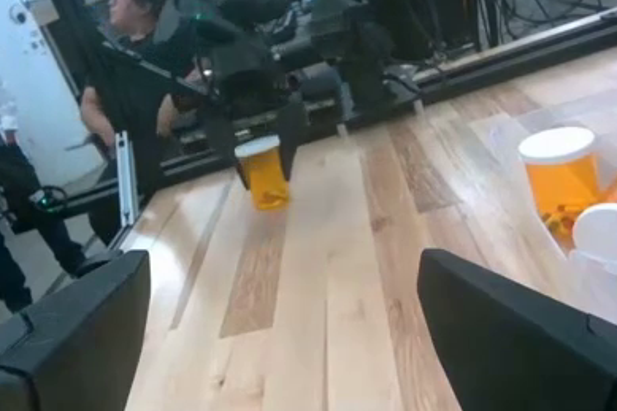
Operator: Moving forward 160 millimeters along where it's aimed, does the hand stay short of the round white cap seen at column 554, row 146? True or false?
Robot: True.
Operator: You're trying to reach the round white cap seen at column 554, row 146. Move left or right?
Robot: Right.
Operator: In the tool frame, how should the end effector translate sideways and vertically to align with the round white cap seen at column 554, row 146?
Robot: Right 199 millimeters, then down 43 millimeters.
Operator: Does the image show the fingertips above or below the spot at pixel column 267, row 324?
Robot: Above.
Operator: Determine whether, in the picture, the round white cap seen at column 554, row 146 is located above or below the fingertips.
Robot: Above.
